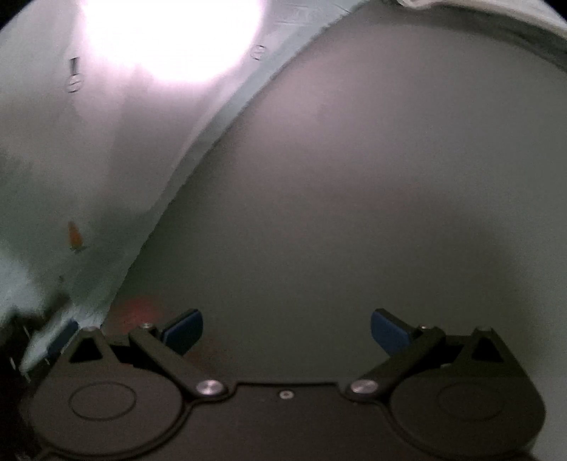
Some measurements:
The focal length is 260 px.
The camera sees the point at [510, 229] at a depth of 133mm.
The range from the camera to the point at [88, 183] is 321mm.
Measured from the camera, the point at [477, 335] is 72mm away.
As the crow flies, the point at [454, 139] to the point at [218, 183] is 293mm.
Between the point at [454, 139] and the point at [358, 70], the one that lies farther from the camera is the point at [358, 70].
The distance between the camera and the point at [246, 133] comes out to 346mm.
